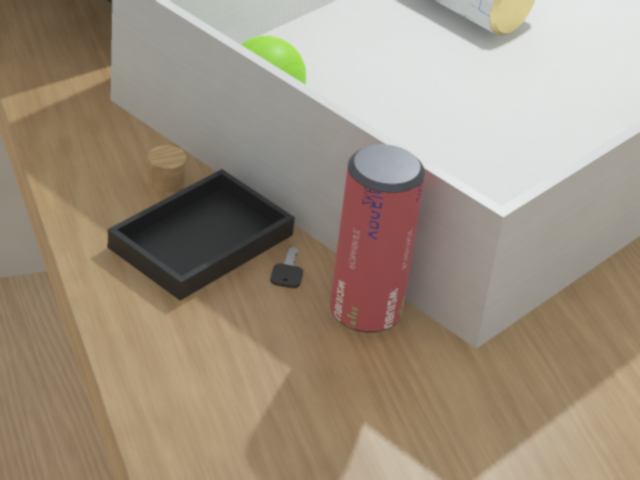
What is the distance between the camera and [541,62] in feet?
4.961

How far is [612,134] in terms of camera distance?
4.701 ft

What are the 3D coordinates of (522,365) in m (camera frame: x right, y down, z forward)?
(0.144, 0.089, 1.199)

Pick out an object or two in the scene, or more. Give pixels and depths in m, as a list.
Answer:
- key (287, 272): 1.250 m
- tray (200, 233): 1.277 m

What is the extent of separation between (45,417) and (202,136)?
78.0 centimetres

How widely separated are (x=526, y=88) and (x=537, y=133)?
6.8 centimetres

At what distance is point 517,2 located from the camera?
152.2 centimetres

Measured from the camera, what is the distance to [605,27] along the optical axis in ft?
5.152

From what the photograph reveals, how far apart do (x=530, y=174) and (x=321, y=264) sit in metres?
0.215

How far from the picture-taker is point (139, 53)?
1.353m

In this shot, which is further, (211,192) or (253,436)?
(211,192)

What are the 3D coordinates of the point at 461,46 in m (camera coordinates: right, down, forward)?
(0.127, -0.174, 1.521)

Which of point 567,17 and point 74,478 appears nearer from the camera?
point 567,17

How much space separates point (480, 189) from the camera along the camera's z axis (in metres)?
1.354

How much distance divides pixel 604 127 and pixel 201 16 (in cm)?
35.5

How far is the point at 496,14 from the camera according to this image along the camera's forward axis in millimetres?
1506

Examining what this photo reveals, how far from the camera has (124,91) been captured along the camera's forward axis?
1389mm

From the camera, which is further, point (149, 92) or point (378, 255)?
point (149, 92)
